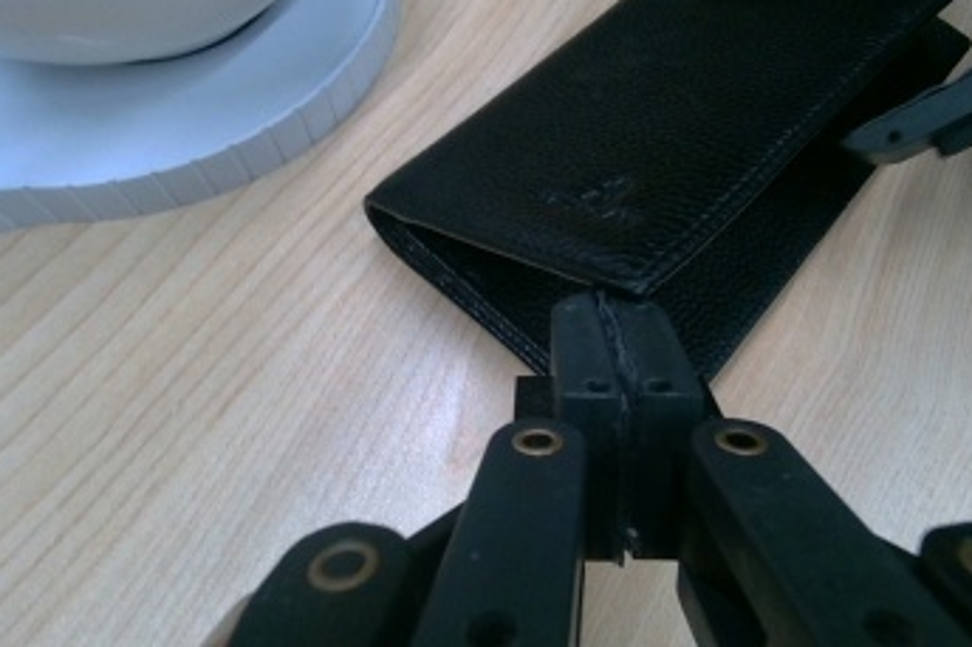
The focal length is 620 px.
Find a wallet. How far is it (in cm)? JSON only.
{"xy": [651, 176], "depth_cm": 12.5}
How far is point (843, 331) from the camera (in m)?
0.171
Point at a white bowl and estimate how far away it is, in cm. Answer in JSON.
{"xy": [80, 18], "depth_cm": 12.8}
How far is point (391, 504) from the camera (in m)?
0.142
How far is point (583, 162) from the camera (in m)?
0.136
